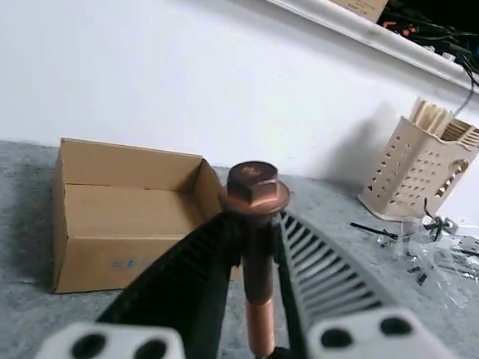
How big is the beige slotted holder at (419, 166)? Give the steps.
Real size ≈ 15.3 cm
Edges: (393, 219), (438, 137)
Size in the image = sqrt((438 - 393)^2 + (219 - 137)^2) = 94 px
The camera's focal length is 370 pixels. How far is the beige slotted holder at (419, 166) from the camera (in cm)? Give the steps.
Depth = focal length * real size / size in the image = 370 * 15.3 / 94 = 60.2 cm
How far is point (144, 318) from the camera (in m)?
0.08
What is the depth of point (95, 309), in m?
0.26
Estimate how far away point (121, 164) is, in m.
0.39
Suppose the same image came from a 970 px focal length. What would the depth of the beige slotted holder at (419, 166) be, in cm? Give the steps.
Depth = focal length * real size / size in the image = 970 * 15.3 / 94 = 157.9 cm
